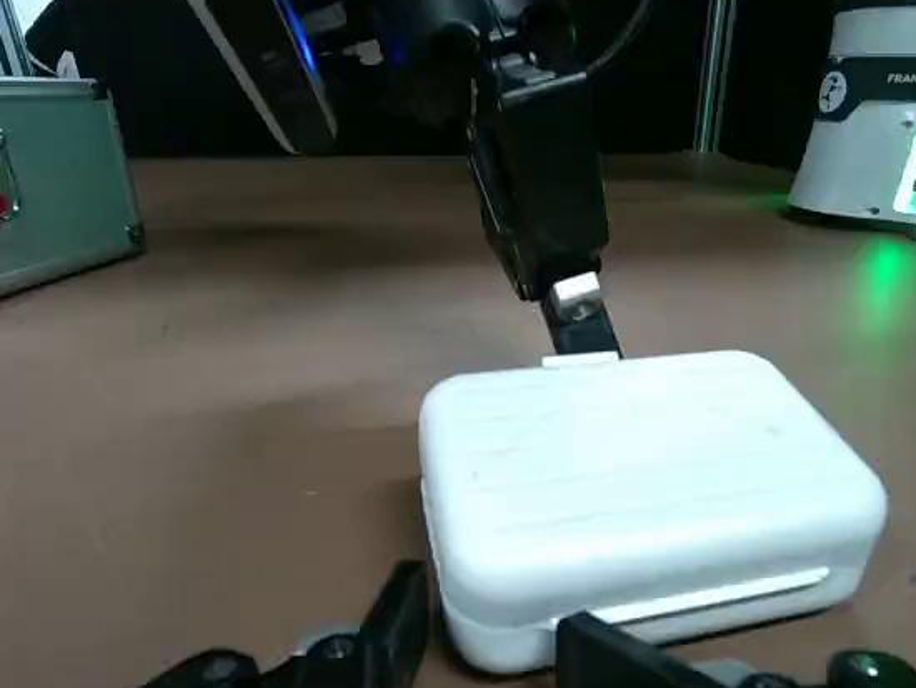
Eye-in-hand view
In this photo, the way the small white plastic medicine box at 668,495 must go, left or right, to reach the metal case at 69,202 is left.
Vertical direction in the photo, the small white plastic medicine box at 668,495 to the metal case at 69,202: up.
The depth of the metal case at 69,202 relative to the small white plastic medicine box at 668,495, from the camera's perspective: farther.
